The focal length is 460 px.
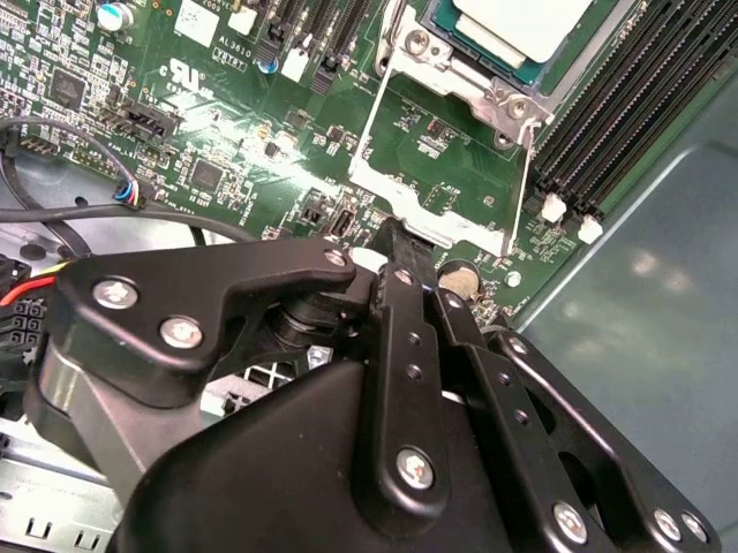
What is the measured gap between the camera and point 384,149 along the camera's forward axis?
0.187 m

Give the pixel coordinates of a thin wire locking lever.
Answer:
[520,199]

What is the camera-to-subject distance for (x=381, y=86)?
164 millimetres

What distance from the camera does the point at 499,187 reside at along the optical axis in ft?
0.646

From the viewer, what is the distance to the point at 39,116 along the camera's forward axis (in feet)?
0.583

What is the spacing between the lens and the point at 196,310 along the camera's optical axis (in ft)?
0.245

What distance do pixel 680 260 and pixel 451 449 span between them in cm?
13.6

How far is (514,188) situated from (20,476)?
0.220 meters

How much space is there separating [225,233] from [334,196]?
50 millimetres

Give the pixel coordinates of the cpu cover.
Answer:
(429,218)

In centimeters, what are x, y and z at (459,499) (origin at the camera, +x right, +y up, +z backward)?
(1.4, -3.5, -7.0)

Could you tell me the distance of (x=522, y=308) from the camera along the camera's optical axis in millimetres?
231

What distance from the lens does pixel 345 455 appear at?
0.068 metres

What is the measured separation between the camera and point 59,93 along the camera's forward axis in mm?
173

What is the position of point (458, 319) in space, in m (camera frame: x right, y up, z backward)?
(0.024, -0.012, -0.120)

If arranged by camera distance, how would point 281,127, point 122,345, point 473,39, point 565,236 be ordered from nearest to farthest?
1. point 122,345
2. point 473,39
3. point 281,127
4. point 565,236

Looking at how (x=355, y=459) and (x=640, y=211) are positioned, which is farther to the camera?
(x=640, y=211)

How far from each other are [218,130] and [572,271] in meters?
0.168

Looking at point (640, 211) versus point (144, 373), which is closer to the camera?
point (144, 373)
